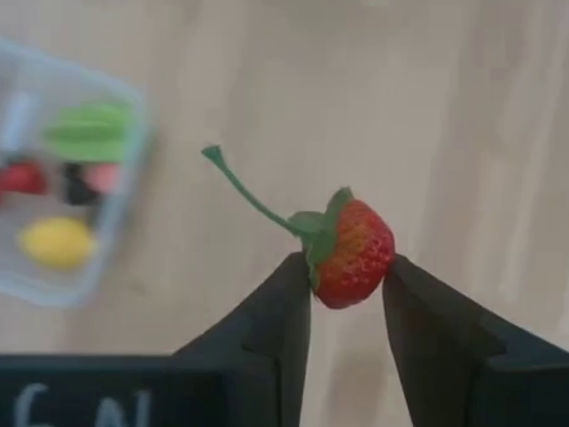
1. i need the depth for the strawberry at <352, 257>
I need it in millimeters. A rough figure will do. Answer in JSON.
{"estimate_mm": 98}
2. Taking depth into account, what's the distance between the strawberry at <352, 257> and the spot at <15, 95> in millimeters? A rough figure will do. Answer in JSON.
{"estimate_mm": 389}
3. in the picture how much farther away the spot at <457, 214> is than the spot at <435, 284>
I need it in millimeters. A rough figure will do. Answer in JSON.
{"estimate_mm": 272}
